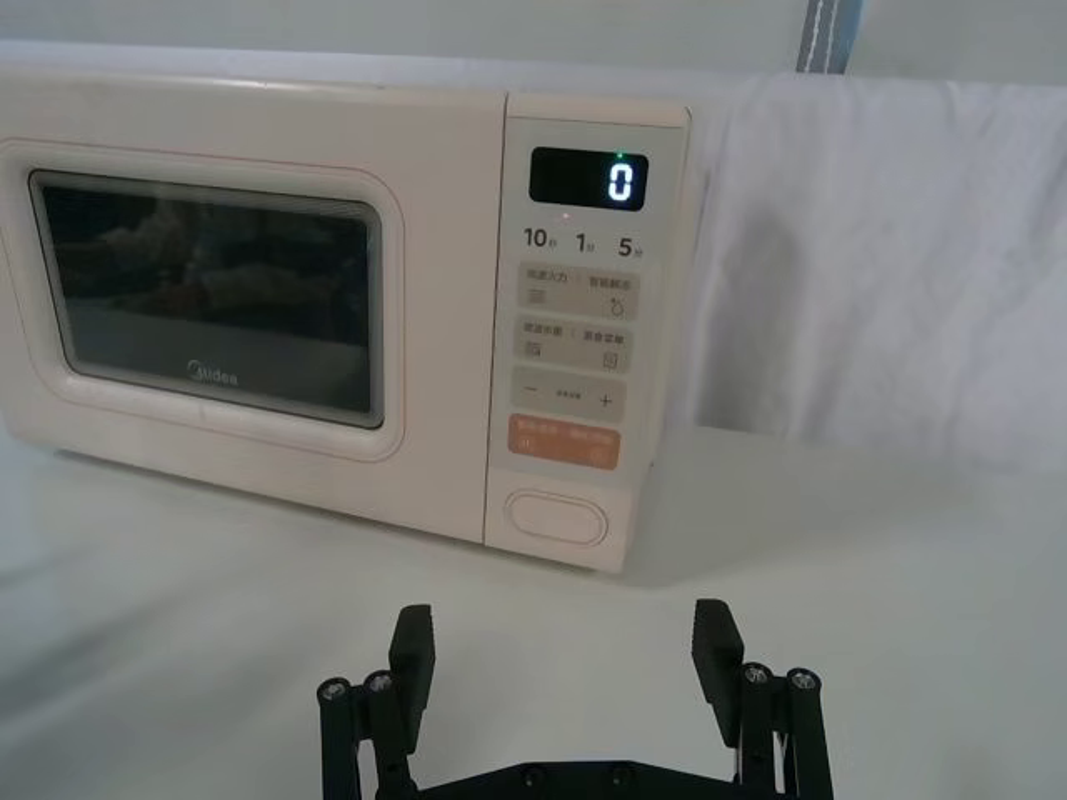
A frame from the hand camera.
Operator: how long the button at <542, 515> is (cm)? Return JSON.
Robot: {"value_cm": 5.6}
